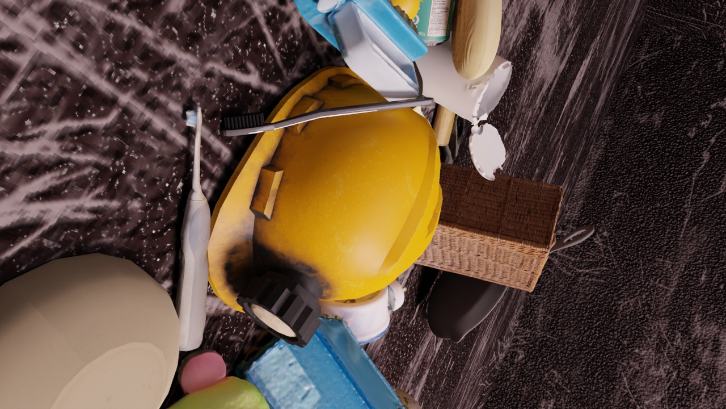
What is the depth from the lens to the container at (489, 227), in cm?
72.8
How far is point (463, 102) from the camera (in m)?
0.56
